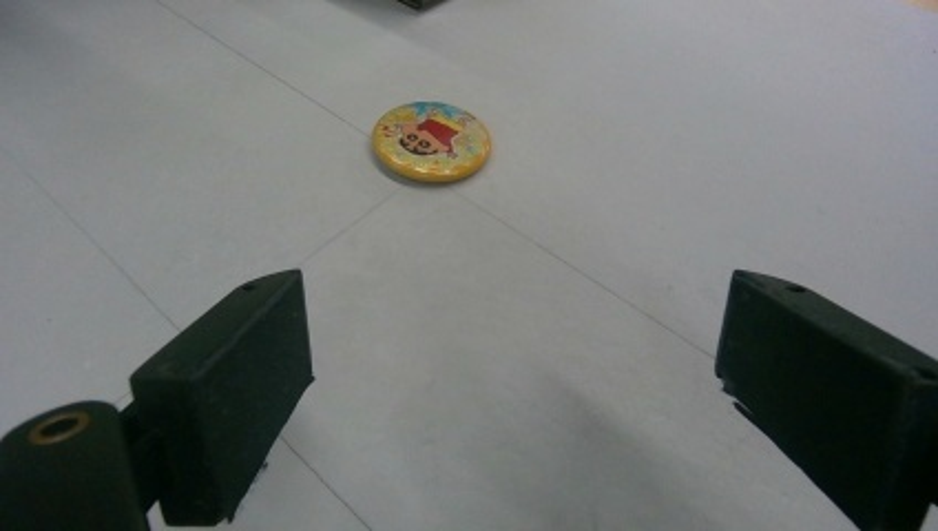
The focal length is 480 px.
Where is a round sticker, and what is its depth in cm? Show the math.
Pixel: (432, 142)
Endpoints: (372, 142), (490, 142)
Apparent size = 490 - 372 = 118 px
True size ≈ 4.3 cm
Distance = focal length × true size / apparent size = 480 × 4.3 / 118 = 17.5 cm
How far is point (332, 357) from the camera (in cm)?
13.1
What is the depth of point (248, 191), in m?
0.163
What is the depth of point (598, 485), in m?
0.117
